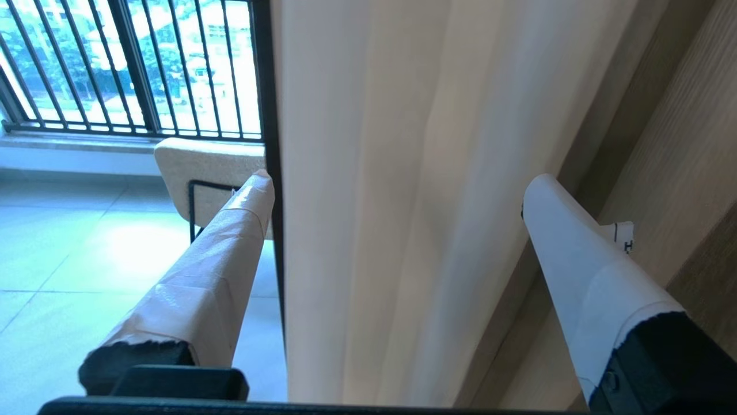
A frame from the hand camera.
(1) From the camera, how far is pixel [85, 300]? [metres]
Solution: 1.601 metres
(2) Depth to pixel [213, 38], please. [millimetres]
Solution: 1868 millimetres
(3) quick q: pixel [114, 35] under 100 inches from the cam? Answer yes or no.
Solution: yes
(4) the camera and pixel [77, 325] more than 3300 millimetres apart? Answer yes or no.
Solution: no
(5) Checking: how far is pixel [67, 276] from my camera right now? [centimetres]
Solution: 168.8 centimetres
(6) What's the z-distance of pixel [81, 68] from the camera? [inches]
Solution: 76.0 inches
